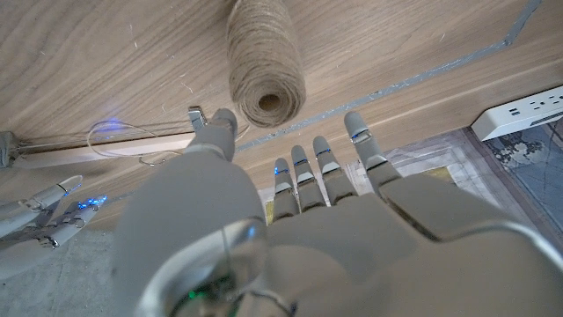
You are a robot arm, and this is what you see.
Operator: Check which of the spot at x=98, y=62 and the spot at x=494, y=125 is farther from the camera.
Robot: spot at x=494, y=125
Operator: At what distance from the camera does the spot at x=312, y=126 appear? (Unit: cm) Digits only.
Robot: 39.3
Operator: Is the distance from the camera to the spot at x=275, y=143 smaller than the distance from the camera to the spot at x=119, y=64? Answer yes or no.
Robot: No
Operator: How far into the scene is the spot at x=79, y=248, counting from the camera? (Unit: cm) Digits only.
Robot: 73.9
